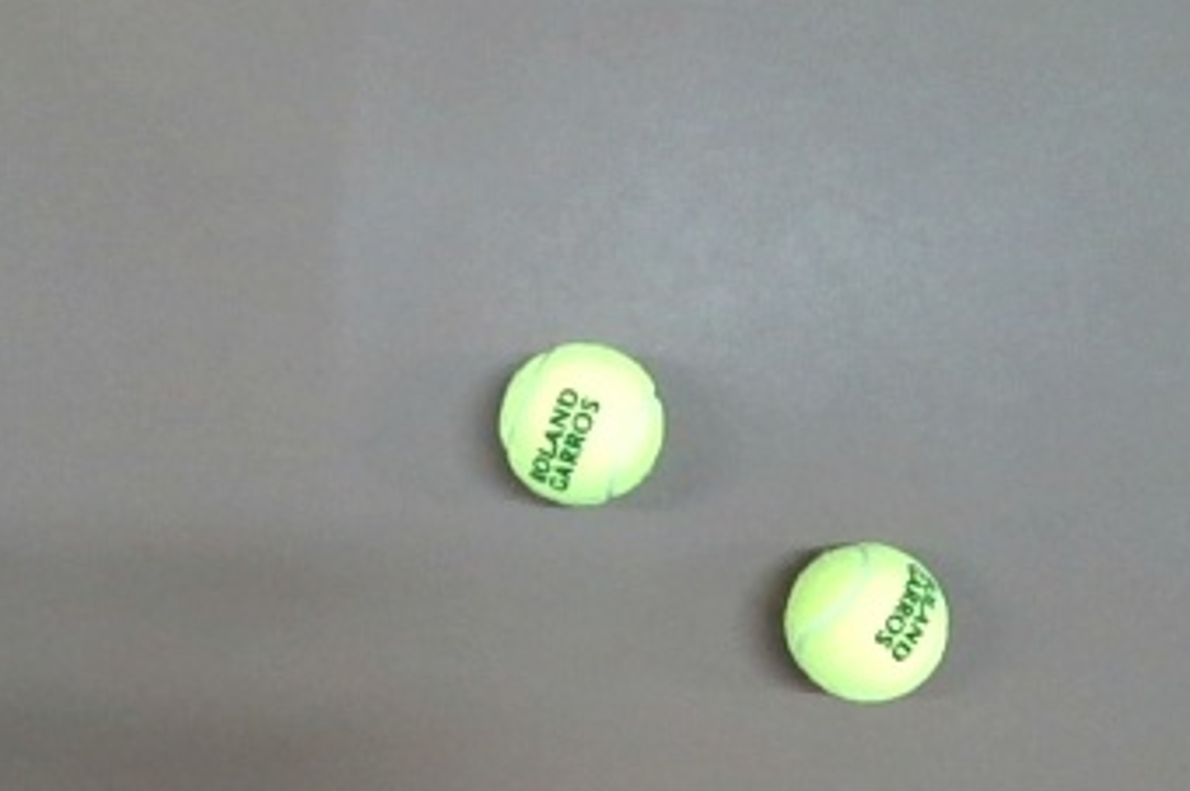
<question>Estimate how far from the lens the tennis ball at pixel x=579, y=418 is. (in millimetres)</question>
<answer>545</answer>
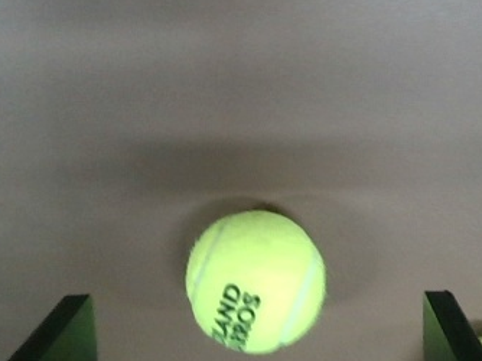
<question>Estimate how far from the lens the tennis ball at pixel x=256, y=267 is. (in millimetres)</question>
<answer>255</answer>
